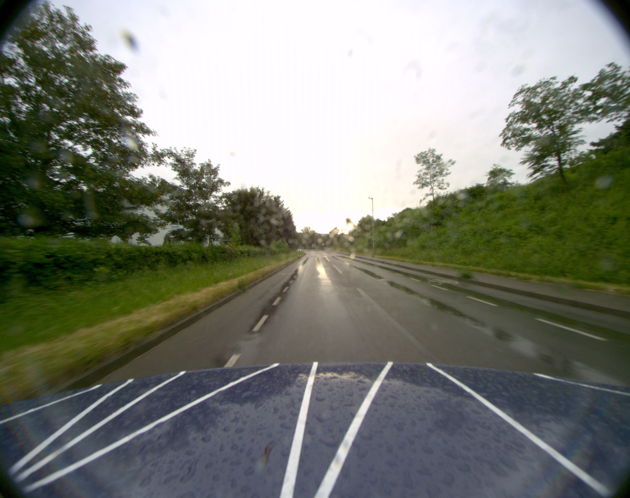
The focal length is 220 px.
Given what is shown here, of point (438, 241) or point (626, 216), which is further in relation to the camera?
point (438, 241)

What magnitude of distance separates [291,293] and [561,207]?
49.2 ft

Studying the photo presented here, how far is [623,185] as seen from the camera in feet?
32.8

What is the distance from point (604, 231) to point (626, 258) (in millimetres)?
2097

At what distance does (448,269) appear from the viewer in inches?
504

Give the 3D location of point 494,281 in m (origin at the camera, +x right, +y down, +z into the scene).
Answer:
(7.07, 1.19, 8.78)

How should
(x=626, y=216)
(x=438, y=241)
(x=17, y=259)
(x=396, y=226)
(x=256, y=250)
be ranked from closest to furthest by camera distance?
(x=17, y=259)
(x=626, y=216)
(x=438, y=241)
(x=256, y=250)
(x=396, y=226)

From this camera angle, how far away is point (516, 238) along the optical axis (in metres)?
11.8

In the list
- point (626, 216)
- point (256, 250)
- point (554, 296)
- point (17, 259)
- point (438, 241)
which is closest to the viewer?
point (17, 259)

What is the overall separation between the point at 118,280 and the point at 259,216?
75.5 ft

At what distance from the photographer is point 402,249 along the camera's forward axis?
83.2ft

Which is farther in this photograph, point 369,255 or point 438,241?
point 369,255

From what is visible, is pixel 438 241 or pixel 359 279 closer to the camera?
pixel 359 279

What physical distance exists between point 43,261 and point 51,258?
0.22 metres

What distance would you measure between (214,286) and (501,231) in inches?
627

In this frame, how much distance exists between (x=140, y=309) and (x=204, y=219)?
1184 centimetres

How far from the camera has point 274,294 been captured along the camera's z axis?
845 cm

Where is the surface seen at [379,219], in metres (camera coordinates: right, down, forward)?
(19.97, -9.93, 70.06)

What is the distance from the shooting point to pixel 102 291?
7017 mm

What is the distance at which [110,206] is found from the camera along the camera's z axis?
1021 cm

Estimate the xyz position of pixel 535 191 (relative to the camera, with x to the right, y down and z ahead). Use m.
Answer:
(16.28, -4.48, 16.43)

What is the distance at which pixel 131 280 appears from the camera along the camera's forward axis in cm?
874

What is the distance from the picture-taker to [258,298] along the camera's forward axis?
775 cm
